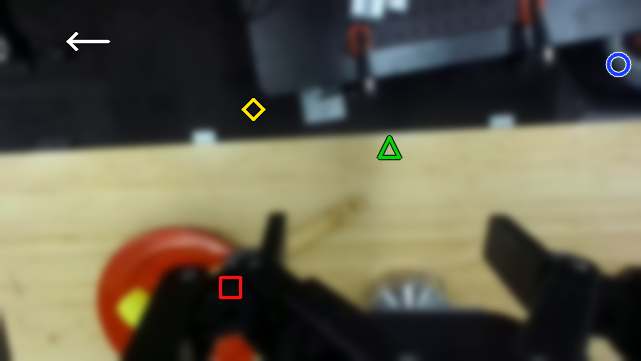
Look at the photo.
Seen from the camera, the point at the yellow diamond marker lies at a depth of 1351 millimetres.
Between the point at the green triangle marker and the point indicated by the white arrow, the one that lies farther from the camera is the point indicated by the white arrow.
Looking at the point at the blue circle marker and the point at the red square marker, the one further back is the point at the blue circle marker.
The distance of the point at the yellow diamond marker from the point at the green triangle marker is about 936 millimetres.
